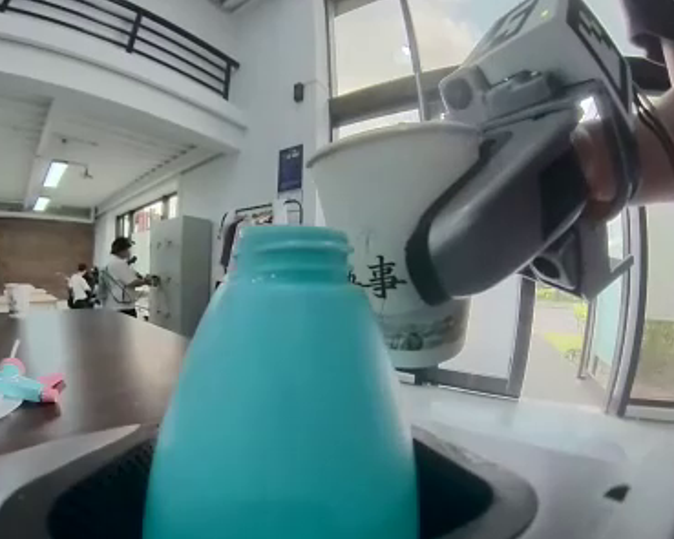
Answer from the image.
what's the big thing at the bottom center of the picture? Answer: a teal bottle with no cap
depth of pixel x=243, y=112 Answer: 2.83 m.
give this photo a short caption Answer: gripper holding a paper cup by an open bottle
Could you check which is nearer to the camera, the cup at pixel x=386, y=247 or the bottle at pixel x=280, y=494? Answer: The bottle.
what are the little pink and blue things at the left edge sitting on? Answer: the dark tabletop
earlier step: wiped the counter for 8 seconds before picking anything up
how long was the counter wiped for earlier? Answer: 8 seconds
